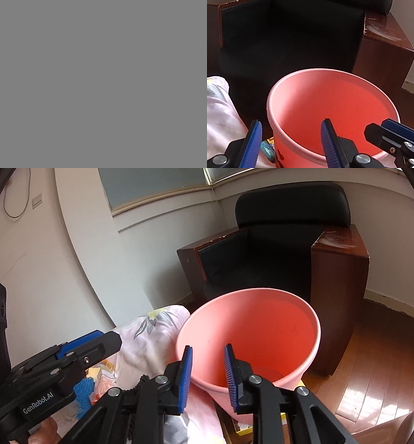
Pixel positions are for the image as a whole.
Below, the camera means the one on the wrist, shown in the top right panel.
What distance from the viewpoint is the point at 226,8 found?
2.179 ft

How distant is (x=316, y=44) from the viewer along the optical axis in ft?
3.002

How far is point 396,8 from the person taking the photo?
3.503 feet

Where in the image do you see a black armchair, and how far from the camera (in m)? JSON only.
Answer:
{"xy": [309, 23], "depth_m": 1.004}

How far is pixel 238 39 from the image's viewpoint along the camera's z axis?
81.7cm

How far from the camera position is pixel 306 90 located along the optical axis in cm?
38.6

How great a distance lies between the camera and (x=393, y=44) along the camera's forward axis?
1.699ft

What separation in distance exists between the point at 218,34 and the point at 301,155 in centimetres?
66.9

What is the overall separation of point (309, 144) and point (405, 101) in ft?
3.433

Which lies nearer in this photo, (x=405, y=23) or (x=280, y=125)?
(x=280, y=125)

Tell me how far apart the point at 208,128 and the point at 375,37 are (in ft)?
1.631

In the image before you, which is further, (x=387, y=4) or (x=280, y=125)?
(x=387, y=4)

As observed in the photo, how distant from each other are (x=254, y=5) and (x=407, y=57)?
74.1 cm

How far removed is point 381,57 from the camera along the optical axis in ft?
1.790

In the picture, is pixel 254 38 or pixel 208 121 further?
pixel 254 38

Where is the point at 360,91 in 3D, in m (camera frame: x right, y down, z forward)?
(0.106, 0.017, 0.384)

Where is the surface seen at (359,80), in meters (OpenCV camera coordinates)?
(0.101, -0.006, 0.381)

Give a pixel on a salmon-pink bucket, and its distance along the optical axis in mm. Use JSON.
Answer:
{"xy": [324, 73], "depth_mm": 387}

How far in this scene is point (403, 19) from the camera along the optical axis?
108.9cm
